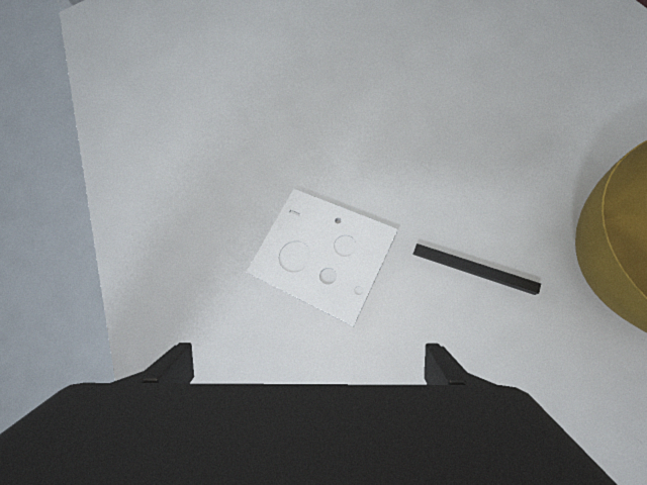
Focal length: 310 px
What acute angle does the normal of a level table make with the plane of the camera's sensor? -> Around 69 deg.
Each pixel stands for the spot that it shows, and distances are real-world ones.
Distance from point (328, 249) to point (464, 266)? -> Around 16.5 cm.
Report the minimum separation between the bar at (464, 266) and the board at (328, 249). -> Around 2.8 cm.
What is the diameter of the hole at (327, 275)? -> Around 2.2 cm.
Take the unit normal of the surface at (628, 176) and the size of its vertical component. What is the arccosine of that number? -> Around 68 deg.
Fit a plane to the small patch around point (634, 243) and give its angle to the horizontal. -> Around 0 deg.
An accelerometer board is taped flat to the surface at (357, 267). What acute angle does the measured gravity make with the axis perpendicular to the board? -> Around 0 deg.
